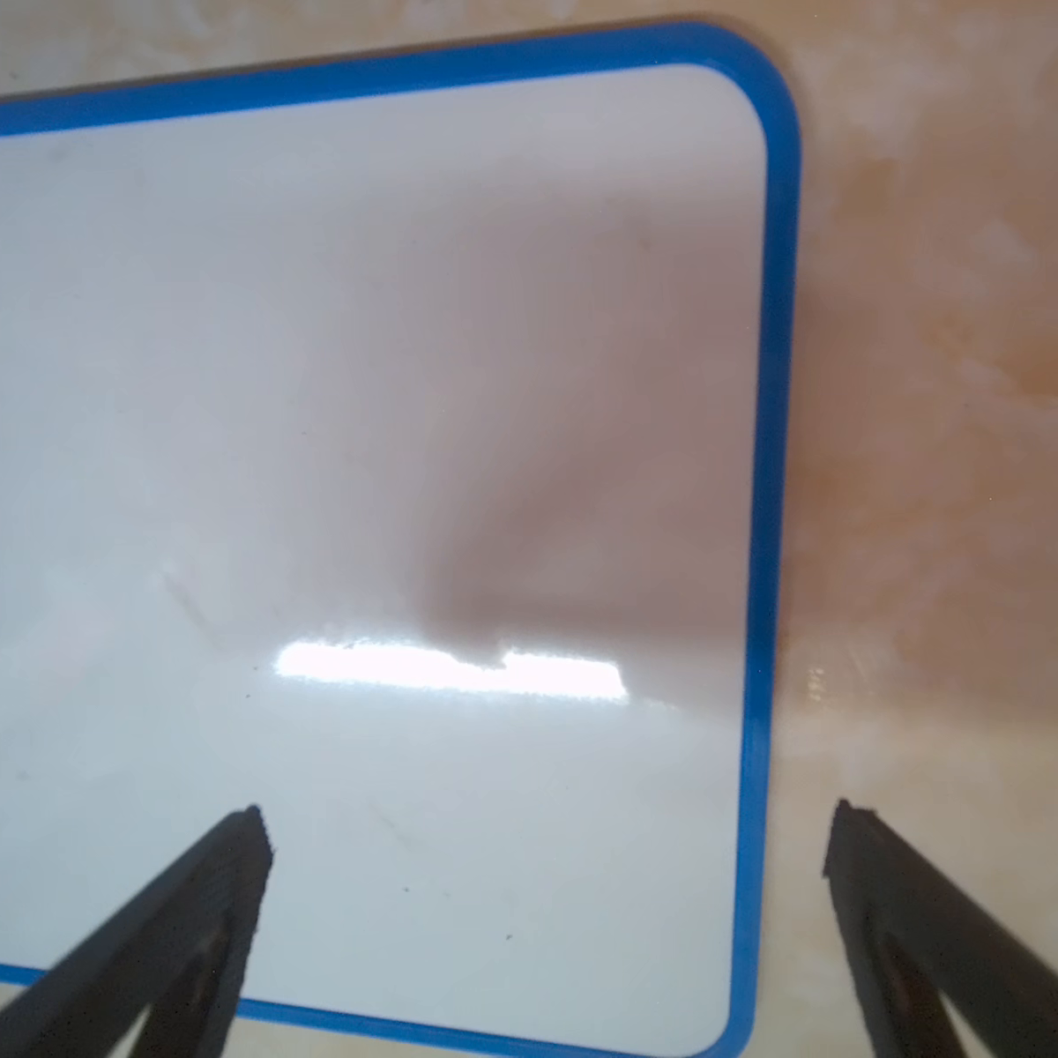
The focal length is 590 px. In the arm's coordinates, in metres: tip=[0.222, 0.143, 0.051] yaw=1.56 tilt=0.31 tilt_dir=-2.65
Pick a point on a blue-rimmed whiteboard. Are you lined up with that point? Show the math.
Blue-rimmed whiteboard: at (241, 413)
Where the gripper would land: (568, 713)
Gap right in the picture ≈ -0.075 m
Gap up in the picture ≈ 0.064 m
Picture right, in the arm's axes = (cos(yaw), sin(yaw)) = (cos(1.56), sin(1.56)) = (0.011, 1.000)
Picture up, in the arm's axes = (-sin(yaw), cos(yaw)) = (-1.000, 0.011)
Move = gap right · picture right + gap up · picture up = -0.075 · (0.011, 1.000) + 0.064 · (-1.000, 0.011) = (-0.065, -0.074) m
Target = tip + move = (0.222, 0.143) + (-0.065, -0.074) = (0.157, 0.069) m
Distance to move = √((-0.065)² + (-0.074)²) = 0.098 m
Lined up (within 0.02 m)? 0.098 ≥ 0.02, so no
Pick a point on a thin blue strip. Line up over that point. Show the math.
Thin blue strip: at (675, 41)
Where the gripper would land: (568, 713)
Gap right in the picture ≈ 0.017 m
Gap up in the picture ≈ 0.126 m
Picture right, in the arm's axes = (cos(yaw), sin(yaw)) = (cos(1.56), sin(1.56)) = (0.011, 1.000)
Picture up, in the arm's axes = (-sin(yaw), cos(yaw)) = (-1.000, 0.011)
Move = gap right · picture right + gap up · picture up = 0.017 · (0.011, 1.000) + 0.126 · (-1.000, 0.011) = (-0.126, 0.018) m
Target = tip + move = (0.222, 0.143) + (-0.126, 0.018) = (0.096, 0.161) m
Distance to move = √((-0.126)² + 0.018²) = 0.127 m
Lined up before the move (within 0.02 m)? 0.127 ≥ 0.02, so no
